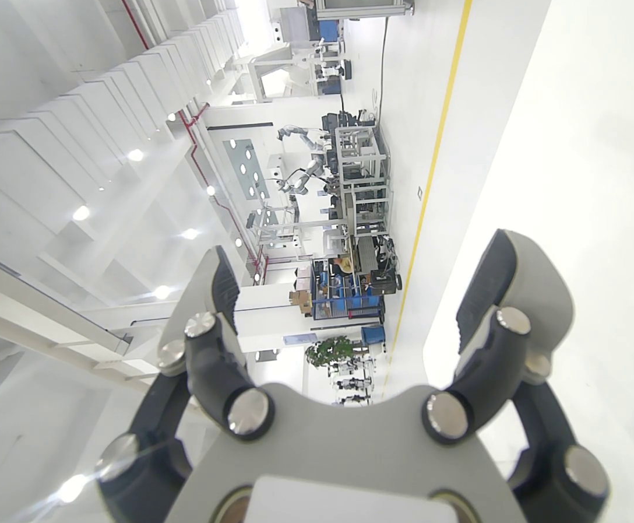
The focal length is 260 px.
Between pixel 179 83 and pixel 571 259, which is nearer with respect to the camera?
pixel 571 259

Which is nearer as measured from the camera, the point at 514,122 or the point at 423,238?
the point at 514,122

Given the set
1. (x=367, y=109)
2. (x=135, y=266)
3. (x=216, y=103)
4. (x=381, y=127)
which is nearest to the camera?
(x=381, y=127)

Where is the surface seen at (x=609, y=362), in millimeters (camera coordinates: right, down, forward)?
(262, 90, 212)

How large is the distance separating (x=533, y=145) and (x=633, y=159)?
10.7 cm

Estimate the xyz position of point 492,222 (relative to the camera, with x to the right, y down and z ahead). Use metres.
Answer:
(0.265, -0.059, 0.355)

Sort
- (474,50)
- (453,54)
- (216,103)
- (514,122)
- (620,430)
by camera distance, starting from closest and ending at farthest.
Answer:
1. (620,430)
2. (514,122)
3. (474,50)
4. (453,54)
5. (216,103)

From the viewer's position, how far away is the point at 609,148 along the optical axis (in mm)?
175

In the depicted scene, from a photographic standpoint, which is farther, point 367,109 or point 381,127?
point 367,109

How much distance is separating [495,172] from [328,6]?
2.89 metres

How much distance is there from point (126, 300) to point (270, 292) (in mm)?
2658

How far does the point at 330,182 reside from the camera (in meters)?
4.12

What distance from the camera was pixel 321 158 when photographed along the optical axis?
13.196 ft

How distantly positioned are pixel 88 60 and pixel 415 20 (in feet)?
17.84

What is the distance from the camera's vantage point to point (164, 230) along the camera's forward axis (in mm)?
6049

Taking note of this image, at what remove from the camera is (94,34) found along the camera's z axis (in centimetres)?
445.0

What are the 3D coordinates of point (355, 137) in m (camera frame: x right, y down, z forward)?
(0.625, -2.007, 3.899)

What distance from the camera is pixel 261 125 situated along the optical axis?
20.826ft

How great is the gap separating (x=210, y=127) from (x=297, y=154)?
2366mm

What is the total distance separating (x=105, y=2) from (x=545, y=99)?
23.361 feet

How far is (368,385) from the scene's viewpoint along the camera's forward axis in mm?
6994

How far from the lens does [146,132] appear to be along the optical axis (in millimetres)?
4675

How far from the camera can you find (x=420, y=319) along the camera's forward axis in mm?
3156
